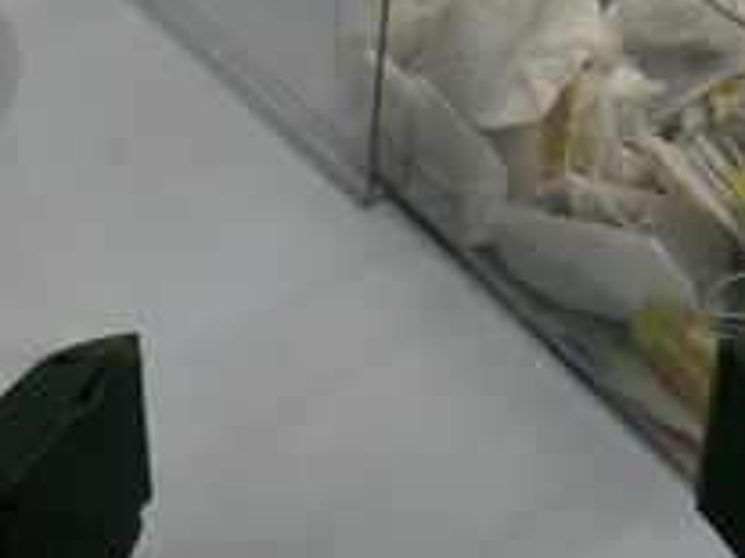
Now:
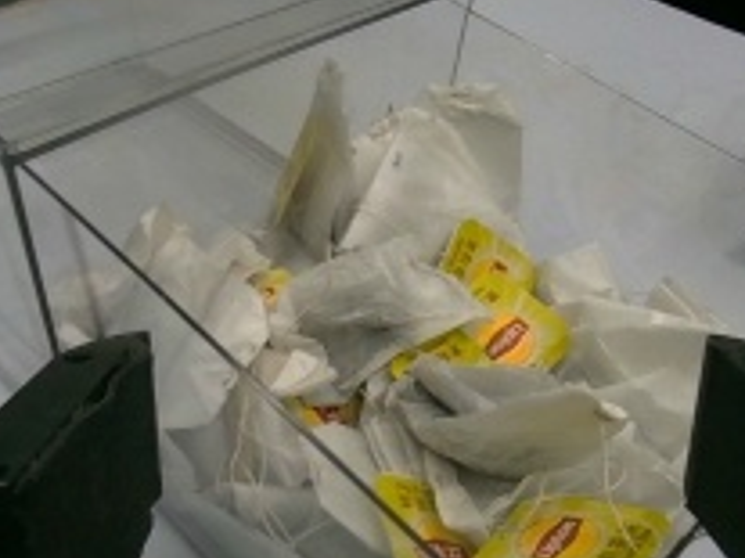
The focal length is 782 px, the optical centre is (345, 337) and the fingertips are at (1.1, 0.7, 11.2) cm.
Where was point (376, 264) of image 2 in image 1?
out of view
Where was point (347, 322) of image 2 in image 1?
[673, 43]
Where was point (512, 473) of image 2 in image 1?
out of view
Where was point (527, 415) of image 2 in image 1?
out of view
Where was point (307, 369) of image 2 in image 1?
[634, 80]
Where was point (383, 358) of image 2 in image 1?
[703, 87]
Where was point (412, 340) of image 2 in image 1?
[737, 68]
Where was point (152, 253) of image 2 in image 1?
out of view
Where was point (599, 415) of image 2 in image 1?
out of view
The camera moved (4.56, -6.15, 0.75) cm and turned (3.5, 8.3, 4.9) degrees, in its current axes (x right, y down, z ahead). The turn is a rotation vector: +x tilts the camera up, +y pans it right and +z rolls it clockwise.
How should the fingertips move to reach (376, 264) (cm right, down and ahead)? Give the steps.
Match in image 1: out of view, so can't triangulate
Depth ≈ 19.7 cm
Right of the camera = (x - centre x) * depth / focal length = (376 - 345) * 19.7 / 782 = 0.8 cm
Down from the camera = (y - centre y) * depth / focal length = (264 - 337) * 19.7 / 782 = -1.8 cm
From the fingertips = (right, down, depth) - fingertips = (0.8, -1.8, 19.7) - (1.1, 0.7, 11.2) = (-0.3, -2.5, 8.5) cm
If I closed now, would that point be between the fingertips? no
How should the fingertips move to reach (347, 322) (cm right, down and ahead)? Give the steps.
Match in image 1: (673, 43)
Lens distortion: small
Without the rotation = (673, 43) rotated by (-3.5, -8.3, -4.9) degrees = (519, 88)
Disparity in y = 88 - 322 = -234 px
Pixels from centre = 88 - 337 = -249 px
Depth = (focal length * move down - pixels from centre * move ahead) / disparity = (782 * (-6.15) - (-249) * 0.75) / (-234) = (-4809.3 - (-186.75)) / (-234) = -4622.55 / (-234) = 19.8 cm
Right of the camera = (x - centre x) * depth / focal length = (347 - 345) * 19.8 / 782 = 0.1 cm
Down from the camera = (y - centre y) * depth / focal length = (322 - 337) * 19.8 / 782 = -0.4 cm
From the fingertips = (right, down, depth) - fingertips = (0.1, -0.4, 19.8) - (1.1, 0.7, 11.2) = (-1.0, -1.1, 8.6) cm
If I closed now, would that point be between the fingertips? no
